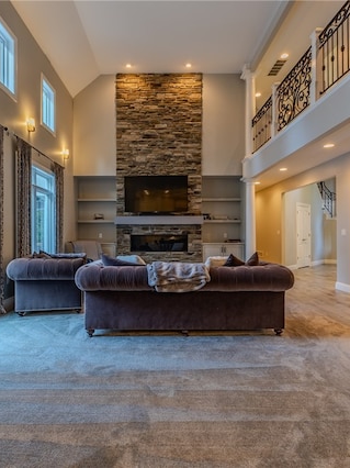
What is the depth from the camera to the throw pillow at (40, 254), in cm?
480.9
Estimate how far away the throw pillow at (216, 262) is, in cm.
384.0
